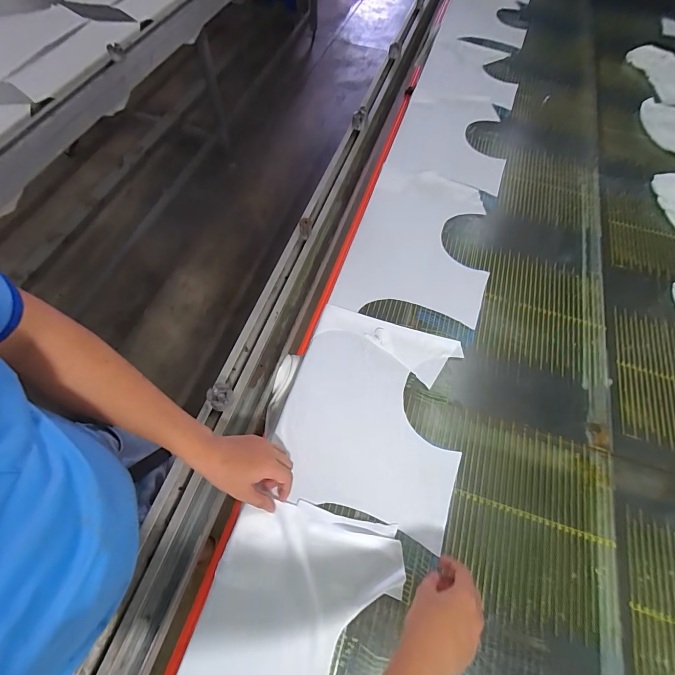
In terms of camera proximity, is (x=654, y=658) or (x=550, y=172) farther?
(x=550, y=172)

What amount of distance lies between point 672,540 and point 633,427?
17.4cm

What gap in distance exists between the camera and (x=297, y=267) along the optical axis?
2.397ft

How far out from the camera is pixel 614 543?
53.7 centimetres

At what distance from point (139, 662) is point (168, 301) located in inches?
53.94

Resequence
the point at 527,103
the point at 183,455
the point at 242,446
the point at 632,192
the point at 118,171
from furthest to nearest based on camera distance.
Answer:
the point at 118,171, the point at 527,103, the point at 632,192, the point at 242,446, the point at 183,455

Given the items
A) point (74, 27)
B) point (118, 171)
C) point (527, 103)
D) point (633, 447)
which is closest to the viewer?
point (633, 447)

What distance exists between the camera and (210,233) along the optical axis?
1.979 metres

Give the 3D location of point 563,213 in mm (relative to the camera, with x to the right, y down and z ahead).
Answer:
(558, -305, 877)

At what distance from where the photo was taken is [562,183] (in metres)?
0.934

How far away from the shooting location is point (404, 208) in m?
0.873

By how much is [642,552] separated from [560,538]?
0.124 metres

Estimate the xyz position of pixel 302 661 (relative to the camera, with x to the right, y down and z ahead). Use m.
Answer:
(-0.045, 0.414, 0.454)

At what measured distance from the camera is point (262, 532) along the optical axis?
51.7cm

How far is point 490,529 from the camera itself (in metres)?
0.539

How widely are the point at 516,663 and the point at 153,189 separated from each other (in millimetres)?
2293

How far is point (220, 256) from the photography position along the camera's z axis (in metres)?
1.949

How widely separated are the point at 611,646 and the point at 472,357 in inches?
17.37

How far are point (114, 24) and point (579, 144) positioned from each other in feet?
5.379

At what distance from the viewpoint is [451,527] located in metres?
0.538

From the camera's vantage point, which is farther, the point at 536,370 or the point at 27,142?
the point at 27,142

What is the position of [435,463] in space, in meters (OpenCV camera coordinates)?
(0.160, 0.206, 0.580)

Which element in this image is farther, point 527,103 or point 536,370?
point 527,103
